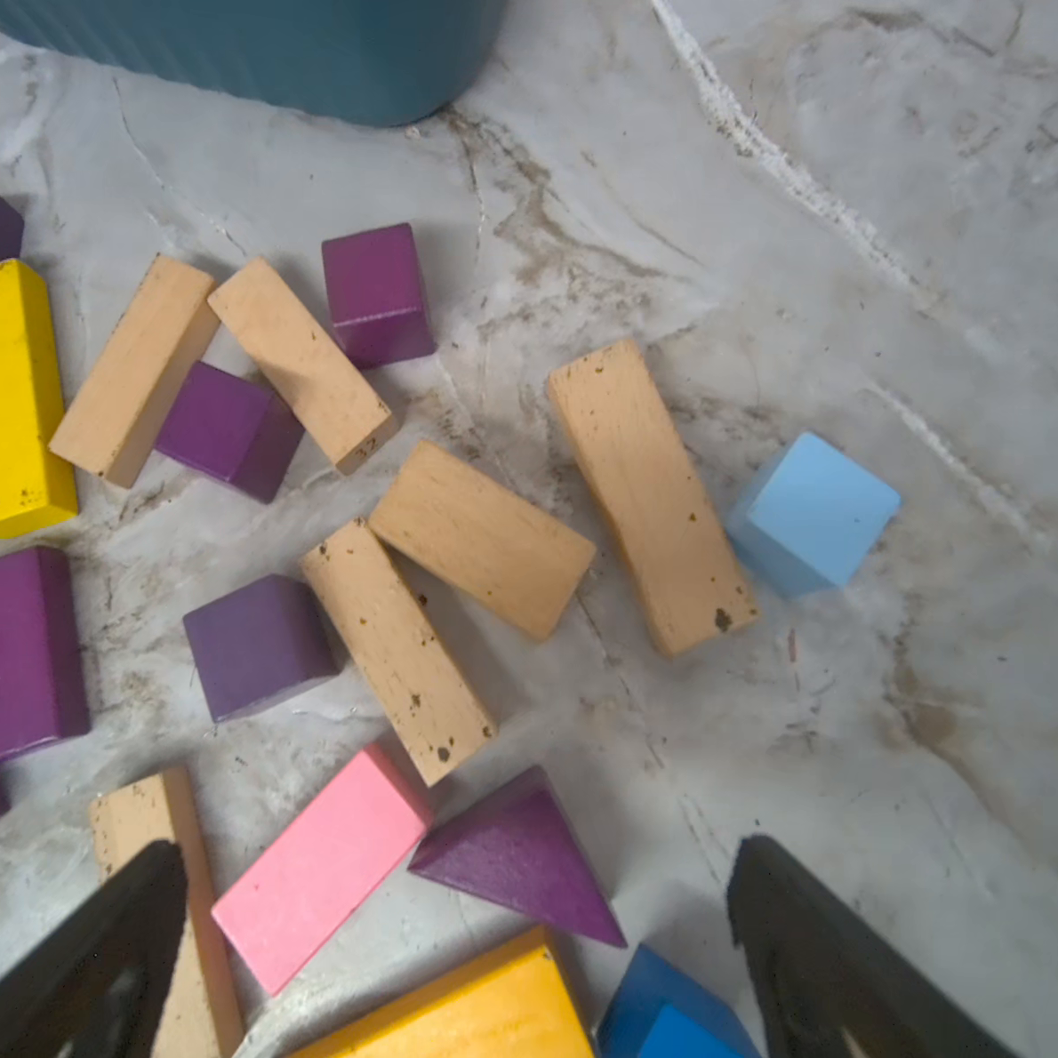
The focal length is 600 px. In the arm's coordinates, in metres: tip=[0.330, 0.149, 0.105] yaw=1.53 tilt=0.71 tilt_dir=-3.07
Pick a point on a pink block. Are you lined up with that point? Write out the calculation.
Pink block: pixel (322, 868)
Where the gripper would land if it went straight down: (491, 791)
Error right in the picture ≈ -0.047 m
Error up in the picture ≈ -0.020 m
Picture right, in the arm's axes = (cos(yaw), sin(yaw)) = (cos(1.53), sin(1.53)) = (0.041, 0.999)
Picture up, in the arm's axes = (-sin(yaw), cos(yaw)) = (-0.999, 0.041)
Move = error right * picture right + error up * picture up = -0.047 * (0.041, 0.999) + (-0.020) * (-0.999, 0.041) = (0.018, -0.048) m
Goal = tip + move = (0.330, 0.149) + (0.018, -0.048) = (0.348, 0.101) m
Length of the move = sqrt(0.018^2 + (-0.048)^2) = 0.051 m
Lined up (within 0.02 m)? 0.051 >= 0.02, so no
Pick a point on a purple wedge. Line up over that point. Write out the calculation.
Purple wedge: pixel (522, 868)
Where the gripper would land if it went straight down: (491, 791)
Error right in the picture ≈ 0.009 m
Error up in the picture ≈ -0.015 m
Picture right, in the arm's axes = (cos(yaw), sin(yaw)) = (cos(1.53), sin(1.53)) = (0.041, 0.999)
Picture up, in the arm's axes = (-sin(yaw), cos(yaw)) = (-0.999, 0.041)
Move = error right * picture right + error up * picture up = 0.009 * (0.041, 0.999) + (-0.015) * (-0.999, 0.041) = (0.015, 0.008) m
Goal = tip + move = (0.330, 0.149) + (0.015, 0.008) = (0.345, 0.157) m
Length of the move = sqrt(0.015^2 + 0.008^2) = 0.017 m
Lined up before moving (within 0.02 m)? 0.017 < 0.02, so yes
